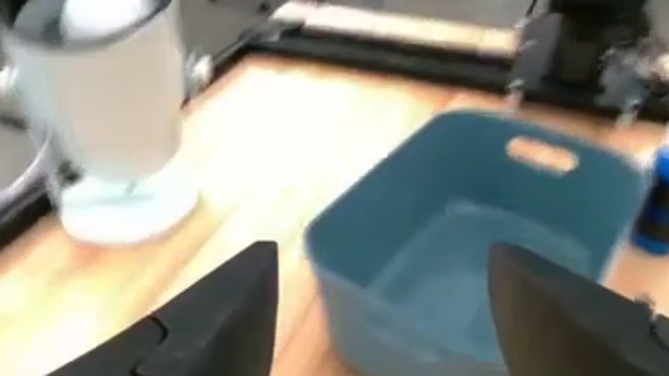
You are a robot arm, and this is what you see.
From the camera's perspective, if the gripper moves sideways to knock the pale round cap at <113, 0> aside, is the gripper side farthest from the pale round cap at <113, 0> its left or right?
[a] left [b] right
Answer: [b] right
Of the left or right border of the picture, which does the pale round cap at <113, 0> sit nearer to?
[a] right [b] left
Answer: [b] left
